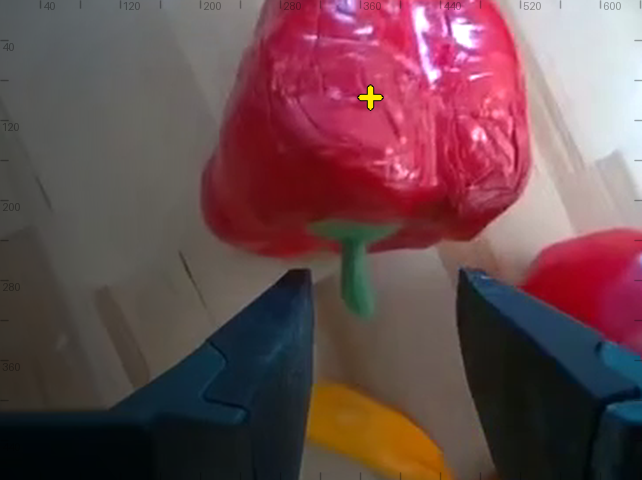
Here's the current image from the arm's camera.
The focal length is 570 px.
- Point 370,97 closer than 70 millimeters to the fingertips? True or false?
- true
